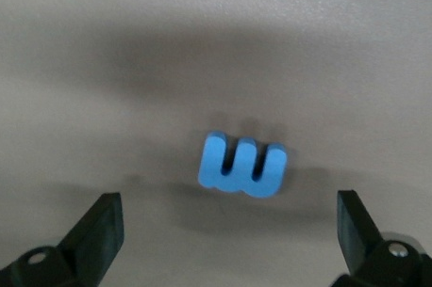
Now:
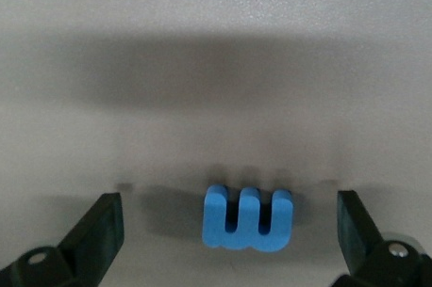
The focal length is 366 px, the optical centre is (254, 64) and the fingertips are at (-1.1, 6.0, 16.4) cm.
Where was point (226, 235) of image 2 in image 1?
[221, 178]
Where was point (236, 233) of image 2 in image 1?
[230, 177]
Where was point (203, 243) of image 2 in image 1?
[198, 183]
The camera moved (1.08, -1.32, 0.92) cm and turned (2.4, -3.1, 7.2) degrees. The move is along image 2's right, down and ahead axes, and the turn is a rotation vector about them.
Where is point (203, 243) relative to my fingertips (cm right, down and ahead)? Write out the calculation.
Same point in image 1: (198, 183)
Lens distortion: small
Corrected for the turn = (198, 183) rotated by (-2.4, 3.1, -7.2) degrees = (234, 204)
Shift in y = 204 - 243 = -39 px
Pixels from centre = 204 - 64 = 140 px
Depth = (focal length * move down - pixels from centre * move ahead) / shift = (366 * (-1.32) - 140 * 0.92) / (-39) = (-483.12 - 128.8) / (-39) = -611.92 / (-39) = 15.7 cm
Right of the camera = (x - centre x) * depth / focal length = (203 - 254) * 15.7 / 366 = -2.2 cm
Down from the camera = (y - centre y) * depth / focal length = (243 - 64) * 15.7 / 366 = 7.7 cm
Offset = (right, down, depth) - fingertips = (-2.2, 7.7, 15.7) - (-1.1, 6.0, 16.4) = (-1.1, 1.7, -0.7) cm
If I closed now, would that point be between the fingertips? maybe
